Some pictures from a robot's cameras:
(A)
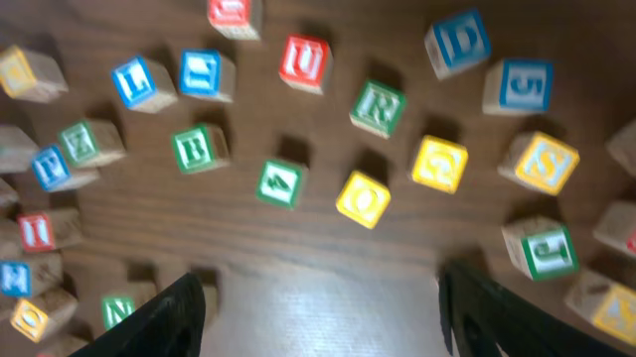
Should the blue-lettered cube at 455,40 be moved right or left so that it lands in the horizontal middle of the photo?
left
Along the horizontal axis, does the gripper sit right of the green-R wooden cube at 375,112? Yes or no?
no
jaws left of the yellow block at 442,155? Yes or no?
yes
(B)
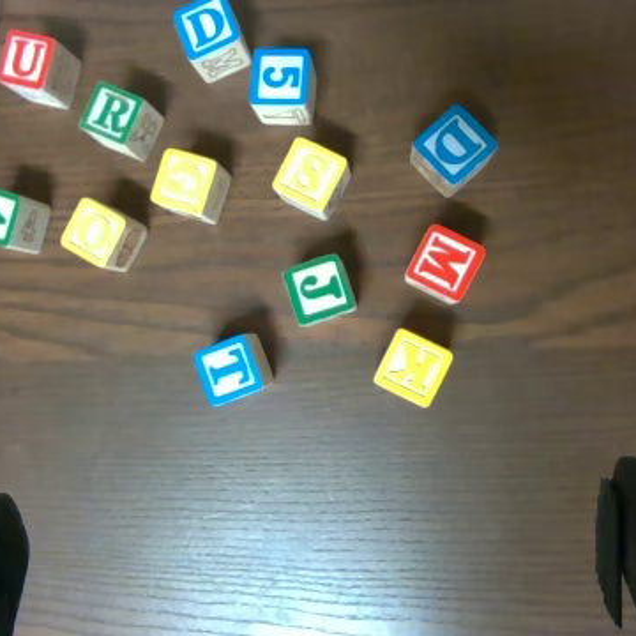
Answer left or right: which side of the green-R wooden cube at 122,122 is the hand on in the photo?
right
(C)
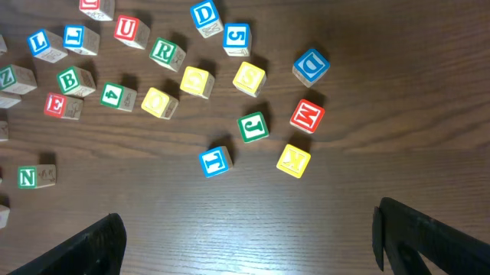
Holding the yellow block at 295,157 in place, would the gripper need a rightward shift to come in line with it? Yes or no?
yes
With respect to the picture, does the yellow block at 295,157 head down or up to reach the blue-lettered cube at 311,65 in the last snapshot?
up
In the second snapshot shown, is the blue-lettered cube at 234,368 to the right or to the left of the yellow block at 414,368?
left
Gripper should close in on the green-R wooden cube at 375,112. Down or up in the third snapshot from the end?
up
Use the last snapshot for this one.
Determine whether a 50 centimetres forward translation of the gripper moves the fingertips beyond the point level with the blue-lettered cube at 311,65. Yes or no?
yes
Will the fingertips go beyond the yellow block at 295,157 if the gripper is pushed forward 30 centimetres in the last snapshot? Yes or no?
yes
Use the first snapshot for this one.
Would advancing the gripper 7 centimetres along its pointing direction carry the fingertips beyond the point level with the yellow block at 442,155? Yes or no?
no
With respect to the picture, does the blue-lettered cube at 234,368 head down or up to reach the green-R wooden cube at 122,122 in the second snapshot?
up
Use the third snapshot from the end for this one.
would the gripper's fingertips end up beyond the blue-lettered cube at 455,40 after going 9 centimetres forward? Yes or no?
no
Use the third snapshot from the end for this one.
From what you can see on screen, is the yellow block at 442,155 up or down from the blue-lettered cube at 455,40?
down
